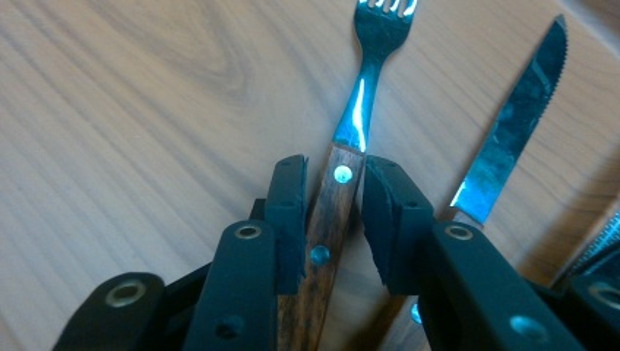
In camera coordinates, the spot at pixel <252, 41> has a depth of 12 cm.
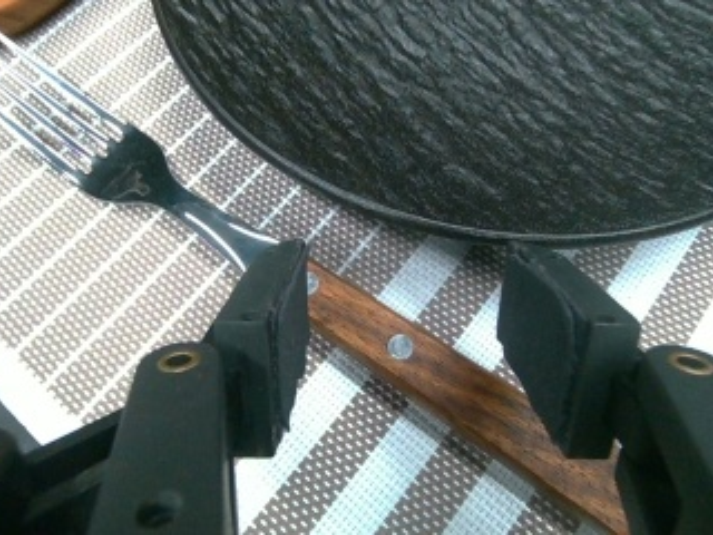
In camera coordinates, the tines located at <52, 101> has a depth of 15 cm.
